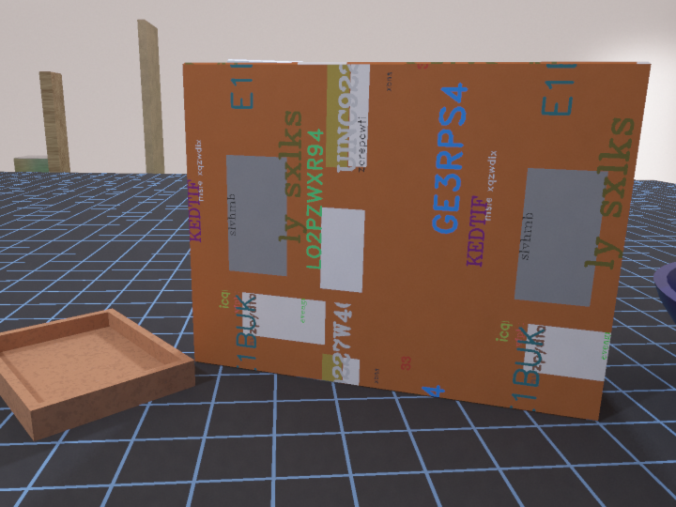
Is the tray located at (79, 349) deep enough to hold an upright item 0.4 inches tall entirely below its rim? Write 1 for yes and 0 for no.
0

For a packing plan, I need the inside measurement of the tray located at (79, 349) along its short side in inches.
2.2

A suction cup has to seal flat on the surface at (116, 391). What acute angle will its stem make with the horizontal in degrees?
0

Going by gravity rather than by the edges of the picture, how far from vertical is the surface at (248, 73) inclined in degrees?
0

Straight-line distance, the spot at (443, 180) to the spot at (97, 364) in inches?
6.6

